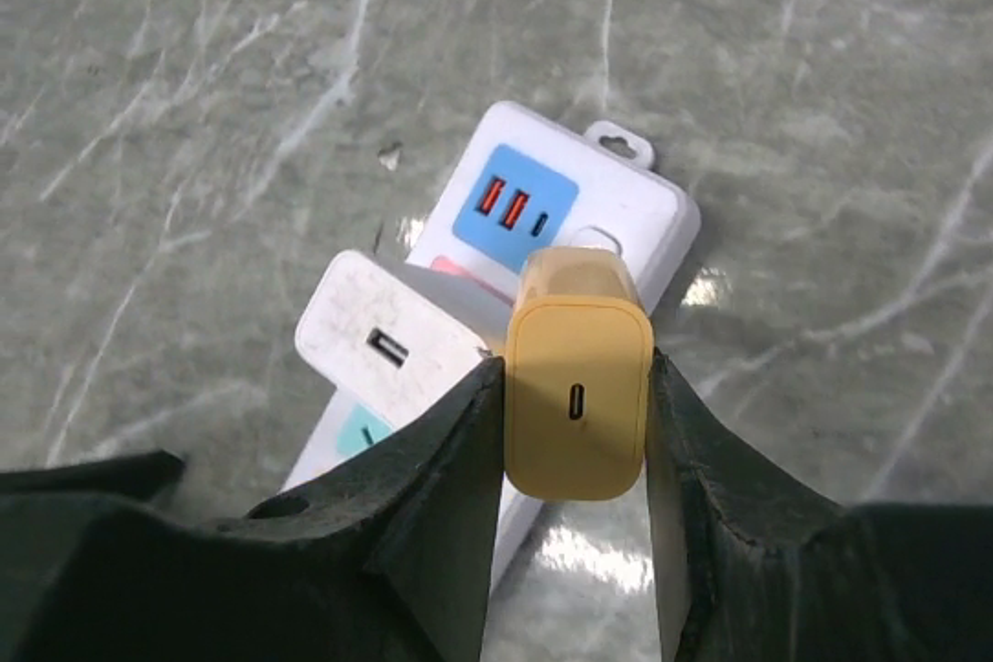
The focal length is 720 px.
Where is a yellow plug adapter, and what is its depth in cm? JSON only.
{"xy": [579, 343], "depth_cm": 13.5}
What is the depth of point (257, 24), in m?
0.32
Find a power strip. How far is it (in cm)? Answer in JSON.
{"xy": [532, 187], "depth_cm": 23.2}
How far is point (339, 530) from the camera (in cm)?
6.4
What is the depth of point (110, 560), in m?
0.04
